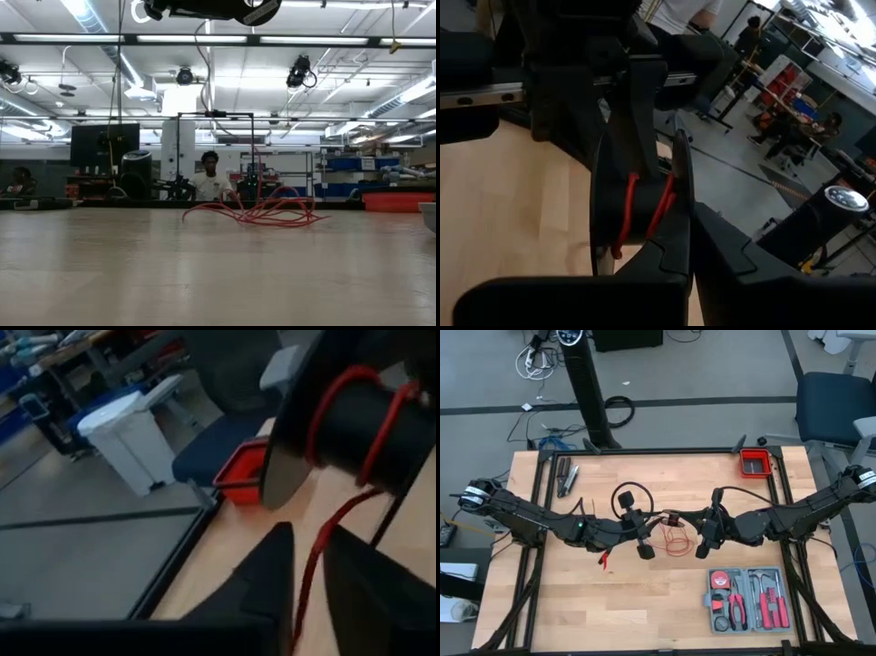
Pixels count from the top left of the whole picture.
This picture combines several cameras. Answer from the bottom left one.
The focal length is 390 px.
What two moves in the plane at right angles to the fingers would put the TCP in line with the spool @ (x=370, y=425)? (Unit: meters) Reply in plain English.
Correction is 0.014 metres to the right and 0.034 metres up.
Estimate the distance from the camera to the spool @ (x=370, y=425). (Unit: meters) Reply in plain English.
About 0.098 metres.
